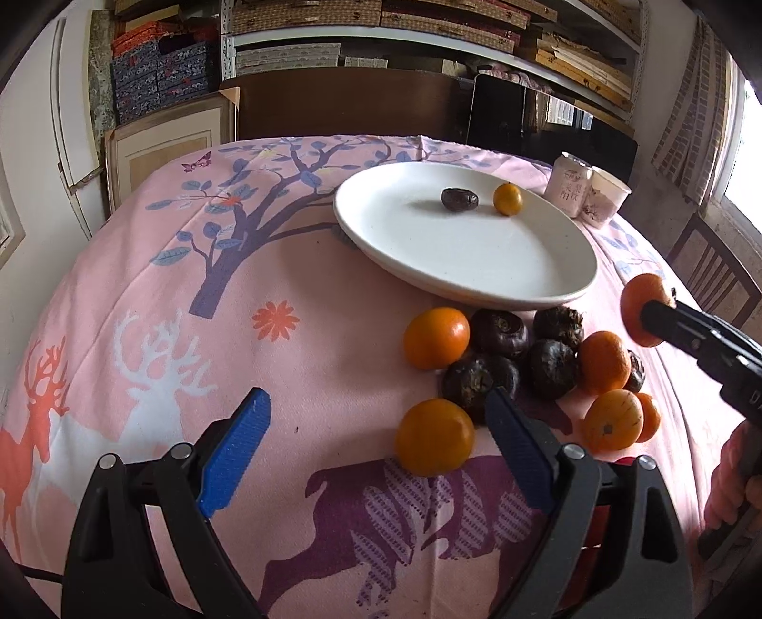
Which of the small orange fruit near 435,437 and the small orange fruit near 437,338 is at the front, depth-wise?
small orange fruit near 435,437
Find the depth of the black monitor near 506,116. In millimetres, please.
837
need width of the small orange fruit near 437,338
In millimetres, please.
38
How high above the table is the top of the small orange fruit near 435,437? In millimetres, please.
33
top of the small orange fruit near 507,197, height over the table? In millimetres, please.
39
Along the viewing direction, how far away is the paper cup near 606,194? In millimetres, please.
306
